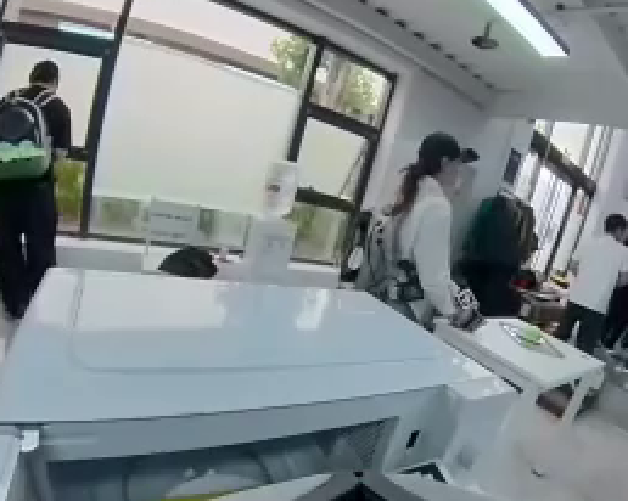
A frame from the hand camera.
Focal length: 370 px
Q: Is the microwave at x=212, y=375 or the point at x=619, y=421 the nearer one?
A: the microwave at x=212, y=375
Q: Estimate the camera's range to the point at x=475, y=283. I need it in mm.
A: around 4162 millimeters
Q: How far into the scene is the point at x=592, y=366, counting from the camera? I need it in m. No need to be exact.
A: around 1.40 meters
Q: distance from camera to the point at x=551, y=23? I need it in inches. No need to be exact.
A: around 84 inches
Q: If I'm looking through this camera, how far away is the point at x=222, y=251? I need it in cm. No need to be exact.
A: around 313 centimeters
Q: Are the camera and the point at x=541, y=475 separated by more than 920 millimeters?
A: yes
